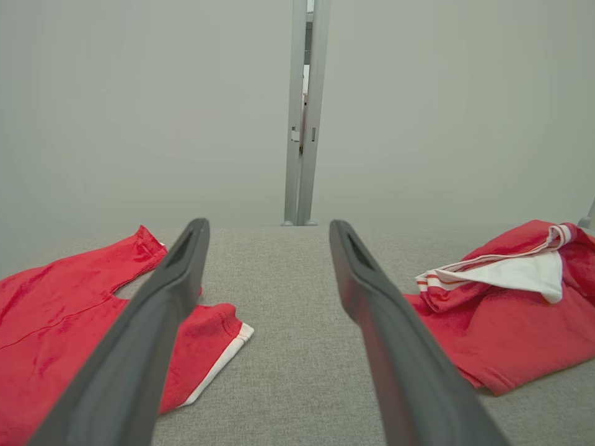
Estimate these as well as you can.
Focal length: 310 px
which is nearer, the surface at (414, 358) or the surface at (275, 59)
the surface at (414, 358)
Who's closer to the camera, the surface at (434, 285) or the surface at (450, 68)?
the surface at (434, 285)
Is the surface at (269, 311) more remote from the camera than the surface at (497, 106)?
no
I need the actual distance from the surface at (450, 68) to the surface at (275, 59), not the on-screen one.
442 millimetres
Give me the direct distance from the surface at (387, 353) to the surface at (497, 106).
992 millimetres
